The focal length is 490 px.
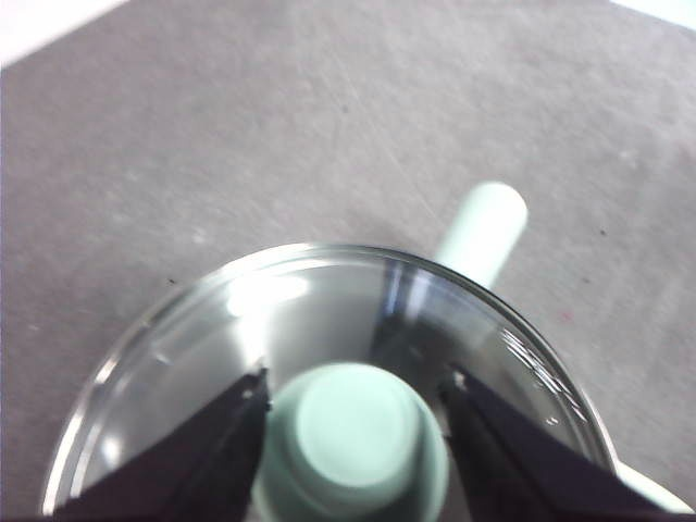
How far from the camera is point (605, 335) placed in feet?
1.108

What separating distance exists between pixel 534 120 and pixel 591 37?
0.176 m

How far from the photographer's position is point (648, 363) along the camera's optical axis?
12.88 inches

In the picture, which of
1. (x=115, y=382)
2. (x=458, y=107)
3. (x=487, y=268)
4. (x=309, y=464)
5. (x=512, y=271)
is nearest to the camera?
(x=309, y=464)

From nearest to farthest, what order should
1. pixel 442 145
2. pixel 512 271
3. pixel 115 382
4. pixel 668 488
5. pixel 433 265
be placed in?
pixel 115 382
pixel 433 265
pixel 668 488
pixel 512 271
pixel 442 145

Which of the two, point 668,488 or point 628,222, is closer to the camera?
point 668,488

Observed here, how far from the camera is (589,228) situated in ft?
1.287

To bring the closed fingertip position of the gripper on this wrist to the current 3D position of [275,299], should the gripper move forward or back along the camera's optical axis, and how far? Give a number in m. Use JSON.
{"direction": "forward", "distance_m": 0.050}

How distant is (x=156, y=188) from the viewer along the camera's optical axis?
0.387 metres

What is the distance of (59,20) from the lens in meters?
0.490

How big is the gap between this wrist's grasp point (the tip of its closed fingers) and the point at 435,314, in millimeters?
62

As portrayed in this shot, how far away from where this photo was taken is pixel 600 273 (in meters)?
0.368

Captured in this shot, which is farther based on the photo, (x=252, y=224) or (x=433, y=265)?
(x=252, y=224)

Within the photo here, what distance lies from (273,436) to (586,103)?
1.596ft

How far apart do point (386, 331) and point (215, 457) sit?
0.097m

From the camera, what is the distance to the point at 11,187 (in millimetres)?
379

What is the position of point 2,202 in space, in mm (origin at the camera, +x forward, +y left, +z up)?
(370, 264, 44)

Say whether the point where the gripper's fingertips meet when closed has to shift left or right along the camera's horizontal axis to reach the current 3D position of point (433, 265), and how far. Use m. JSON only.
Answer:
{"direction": "right", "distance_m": 0.028}

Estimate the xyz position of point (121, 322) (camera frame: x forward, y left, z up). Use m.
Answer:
(0.320, 0.151, -0.039)

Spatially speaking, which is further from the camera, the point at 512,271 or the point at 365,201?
the point at 365,201

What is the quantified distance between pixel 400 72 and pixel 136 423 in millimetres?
440

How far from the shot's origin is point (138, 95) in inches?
17.68

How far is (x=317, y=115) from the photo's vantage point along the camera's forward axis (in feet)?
1.481

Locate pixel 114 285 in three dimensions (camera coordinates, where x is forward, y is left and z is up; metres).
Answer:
(0.335, 0.163, -0.016)

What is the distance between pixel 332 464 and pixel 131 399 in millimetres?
76

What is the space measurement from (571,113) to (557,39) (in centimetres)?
12.8

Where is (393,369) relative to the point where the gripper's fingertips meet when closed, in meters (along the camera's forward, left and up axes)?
(0.048, -0.012, -0.008)
